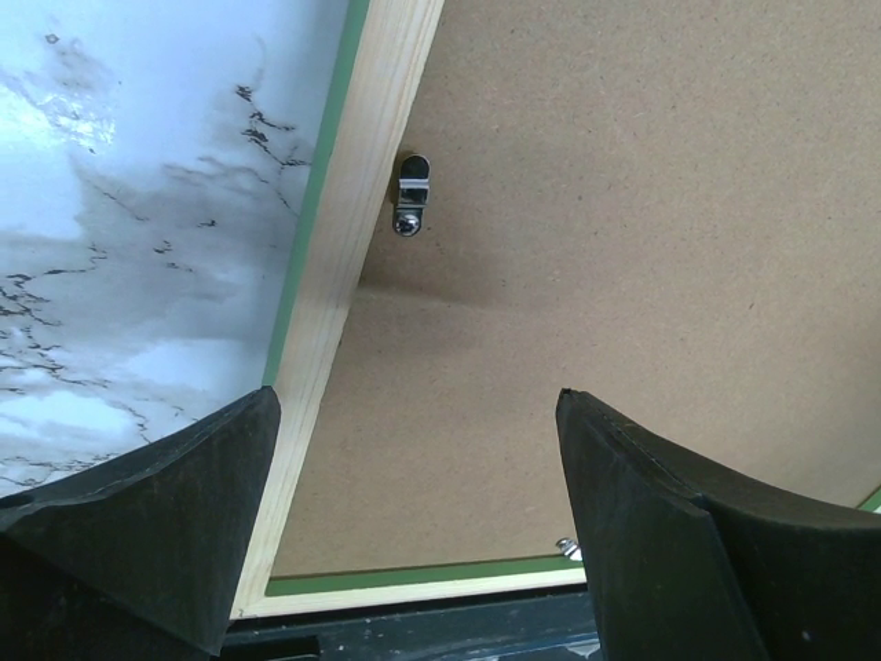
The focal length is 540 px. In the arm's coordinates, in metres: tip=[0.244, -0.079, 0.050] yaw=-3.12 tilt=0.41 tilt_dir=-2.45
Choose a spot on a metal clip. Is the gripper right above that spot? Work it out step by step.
Metal clip: at (410, 205)
Spot straight below the gripper: (391, 336)
Error right in the picture ≈ 0.007 m
Error up in the picture ≈ 0.046 m
Picture right, in the arm's axes = (cos(yaw), sin(yaw)) = (cos(-3.12), sin(-3.12)) = (-1.000, -0.022)
Picture up, in the arm's axes = (-sin(yaw), cos(yaw)) = (0.022, -1.000)
Move = error right · picture right + error up · picture up = 0.007 · (-1.000, -0.022) + 0.046 · (0.022, -1.000) = (-0.006, -0.046) m
Goal = tip + move = (0.244, -0.079) + (-0.006, -0.046) = (0.238, -0.125) m
Distance to move = √((-0.006)² + (-0.046)²) = 0.046 m
Lined up (within 0.02 m)? 0.046 ≥ 0.02, so no
